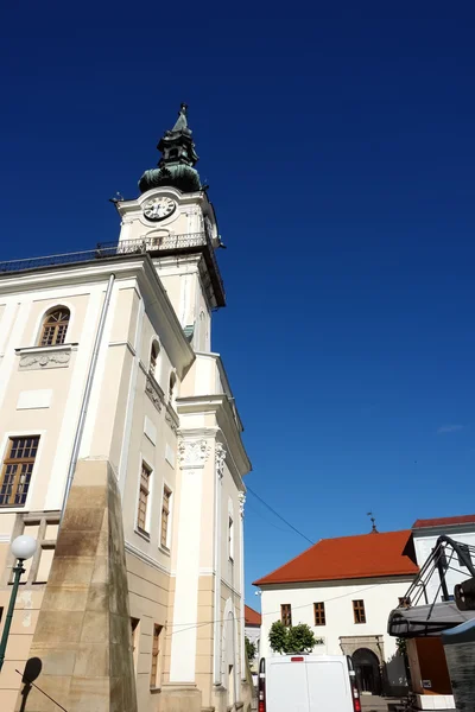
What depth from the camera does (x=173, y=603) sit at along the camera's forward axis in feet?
49.2

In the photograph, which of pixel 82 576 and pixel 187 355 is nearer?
pixel 82 576

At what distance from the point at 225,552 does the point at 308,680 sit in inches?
332

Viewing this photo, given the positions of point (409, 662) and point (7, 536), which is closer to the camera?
point (7, 536)

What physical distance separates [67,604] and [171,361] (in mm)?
9876

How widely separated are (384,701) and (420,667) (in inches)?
140

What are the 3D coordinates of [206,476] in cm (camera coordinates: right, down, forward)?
(-107, 412, 1697)

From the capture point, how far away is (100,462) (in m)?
11.5

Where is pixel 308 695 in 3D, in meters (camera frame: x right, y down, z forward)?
(1.39, 6.68, 9.76)

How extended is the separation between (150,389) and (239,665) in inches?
456

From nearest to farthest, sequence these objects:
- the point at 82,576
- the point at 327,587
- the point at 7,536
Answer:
1. the point at 82,576
2. the point at 7,536
3. the point at 327,587

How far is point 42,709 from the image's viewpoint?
8.27 m

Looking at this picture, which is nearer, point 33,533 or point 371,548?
point 33,533

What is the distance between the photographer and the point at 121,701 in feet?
28.8

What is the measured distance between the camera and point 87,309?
14.6 metres

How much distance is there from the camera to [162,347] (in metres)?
16.7

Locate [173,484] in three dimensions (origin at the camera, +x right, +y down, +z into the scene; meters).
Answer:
(-2.15, 4.36, 16.83)

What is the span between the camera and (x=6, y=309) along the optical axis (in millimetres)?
15570

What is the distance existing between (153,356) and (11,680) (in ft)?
30.7

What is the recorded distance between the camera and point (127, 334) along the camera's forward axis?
13.5 meters

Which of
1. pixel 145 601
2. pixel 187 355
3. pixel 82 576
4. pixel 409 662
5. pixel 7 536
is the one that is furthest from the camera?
pixel 409 662

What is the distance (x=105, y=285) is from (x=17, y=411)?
14.4ft

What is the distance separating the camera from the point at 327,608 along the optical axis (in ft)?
125
